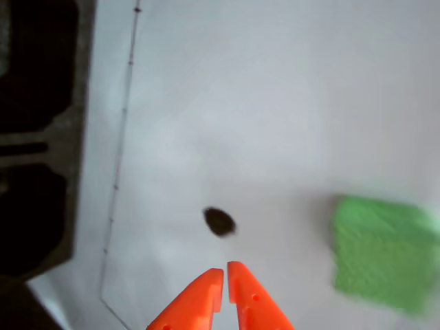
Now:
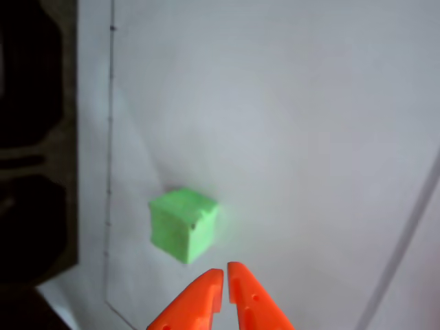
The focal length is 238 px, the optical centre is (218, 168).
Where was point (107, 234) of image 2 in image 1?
[109, 230]
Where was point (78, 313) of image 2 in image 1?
[68, 308]
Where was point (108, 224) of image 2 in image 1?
[111, 221]
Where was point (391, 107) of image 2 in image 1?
out of view
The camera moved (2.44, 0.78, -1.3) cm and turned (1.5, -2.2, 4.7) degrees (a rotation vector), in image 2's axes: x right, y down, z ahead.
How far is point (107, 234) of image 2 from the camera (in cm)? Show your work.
Match in image 1: (109, 230)
Lens distortion: small
Corrected for the turn = (109, 230) rotated by (-1.5, 2.2, -4.7) degrees = (125, 244)
Parallax in x = 125 - 107 = 18 px
Pixels from centre = 125 - 218 = -93 px
Depth = (focal length * move right - pixels from centre * move ahead) / parallax = (238 * 2.44 - (-93) * (-1.3)) / 18 = (580.72 - 120.9) / 18 = 459.82 / 18 = 25.5 cm
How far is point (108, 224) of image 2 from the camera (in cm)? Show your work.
Match in image 1: (111, 221)
Lens distortion: small
Corrected for the turn = (111, 221) rotated by (-1.5, 2.2, -4.7) degrees = (126, 235)
Parallax in x = 126 - 108 = 18 px
Pixels from centre = 126 - 218 = -92 px
Depth = (focal length * move right - pixels from centre * move ahead) / parallax = (238 * 2.44 - (-92) * (-1.3)) / 18 = (580.72 - 119.6) / 18 = 461.12 / 18 = 25.6 cm
